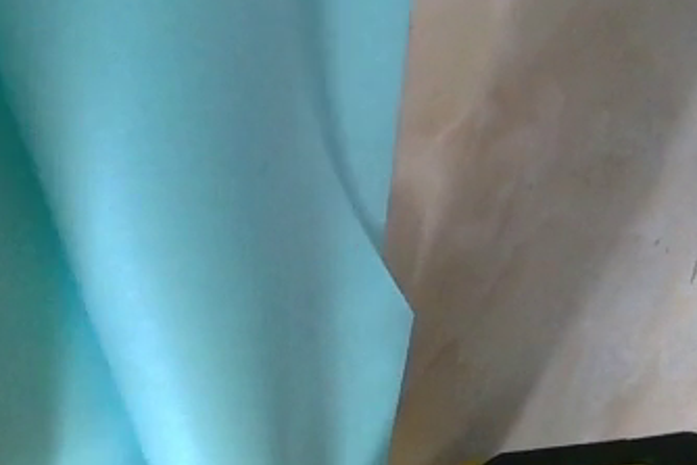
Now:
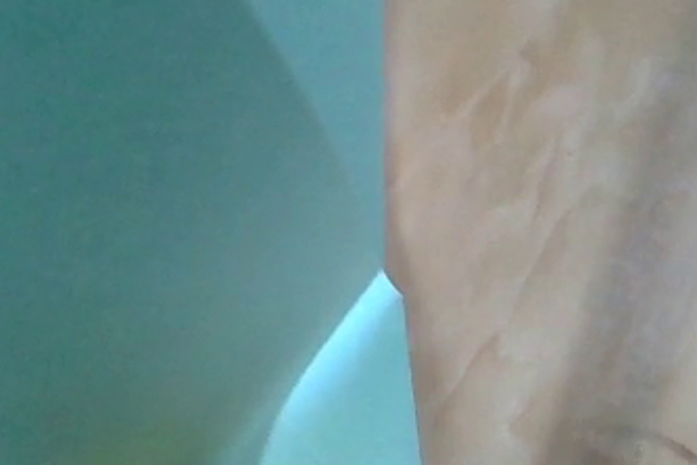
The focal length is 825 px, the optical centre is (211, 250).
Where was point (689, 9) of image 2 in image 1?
[646, 72]
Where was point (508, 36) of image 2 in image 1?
[479, 78]
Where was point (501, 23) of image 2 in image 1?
[474, 67]
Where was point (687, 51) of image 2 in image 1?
[644, 108]
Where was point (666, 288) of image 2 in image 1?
[619, 322]
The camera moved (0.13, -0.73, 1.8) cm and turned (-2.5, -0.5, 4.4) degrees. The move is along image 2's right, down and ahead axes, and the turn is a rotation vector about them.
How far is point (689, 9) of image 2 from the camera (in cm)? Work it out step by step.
Match in image 1: (646, 72)
Lens distortion: small
Corrected for the turn = (646, 72) rotated by (2.5, 0.5, -4.4) degrees = (644, -1)
Disparity in x = 644 - 689 = -45 px
Pixels from centre = 644 - 211 = 433 px
Depth = (focal length × move right - pixels from centre × move ahead) / disparity = (825 × 0.13 - 433 × 1.8) / (-45) = (107.25 - 779.4) / (-45) = -672.15 / (-45) = 14.9 cm
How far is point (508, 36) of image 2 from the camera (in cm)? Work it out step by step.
Match in image 1: (479, 78)
Lens distortion: small
Corrected for the turn = (479, 78) rotated by (2.5, 0.5, -4.4) degrees = (474, 19)
Disparity in x = 474 - 508 = -34 px
Pixels from centre = 474 - 211 = 263 px
Depth = (focal length × move right - pixels from centre × move ahead) / disparity = (825 × 0.13 - 263 × 1.8) / (-34) = (107.25 - 473.4) / (-34) = -366.15 / (-34) = 10.8 cm
